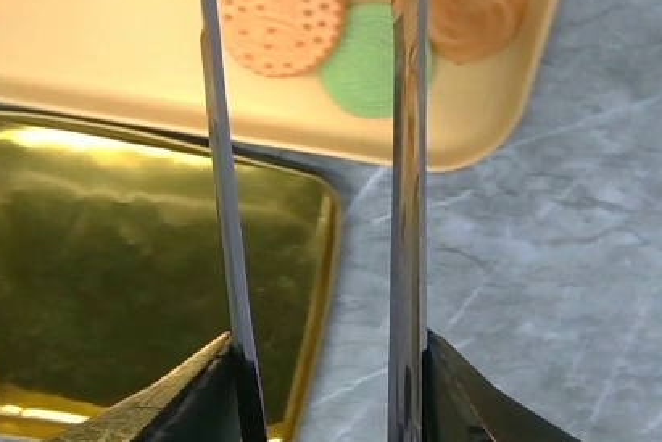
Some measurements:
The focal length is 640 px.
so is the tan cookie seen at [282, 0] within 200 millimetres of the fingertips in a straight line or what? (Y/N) Y.
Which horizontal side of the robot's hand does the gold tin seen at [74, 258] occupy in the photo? left
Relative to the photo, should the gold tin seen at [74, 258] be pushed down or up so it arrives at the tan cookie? up
